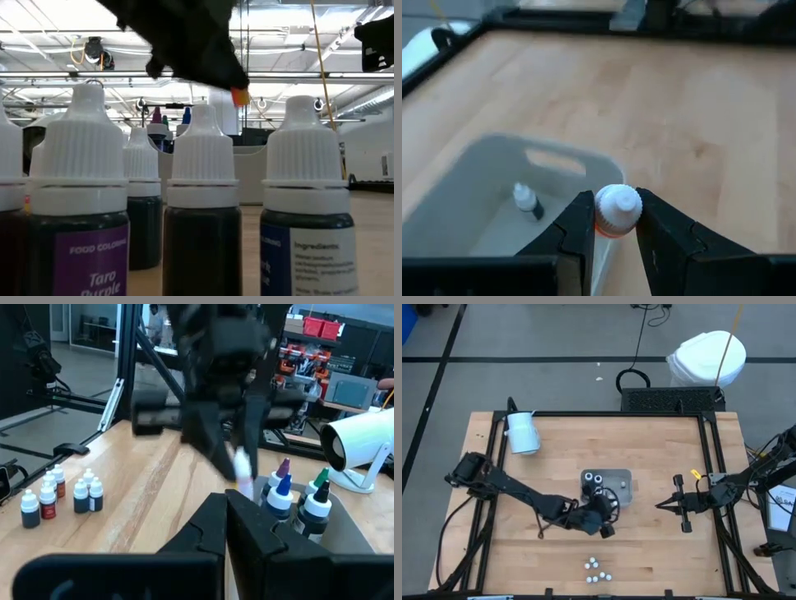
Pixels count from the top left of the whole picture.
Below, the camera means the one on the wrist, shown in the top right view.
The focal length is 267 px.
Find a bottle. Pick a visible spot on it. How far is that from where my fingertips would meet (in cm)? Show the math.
Where the fingertips would meet: pixel (611, 197), depth ≈ 11.0 cm
Bottle: pixel (616, 209), depth ≈ 8.3 cm
Ahead = object depth − fingertip depth = 8.3 − 11.0 = -2.7 cm
Right of the fingertips ≈ -0.1 cm
Down from the fingertips ≈ -0.1 cm
Distance = √(ahead² + right² + down²) = √((-2.7)² + (-0.1)² + (-0.1)²) = 2.7 cm
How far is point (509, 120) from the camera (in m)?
0.367
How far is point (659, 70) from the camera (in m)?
0.392
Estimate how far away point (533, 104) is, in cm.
38.3
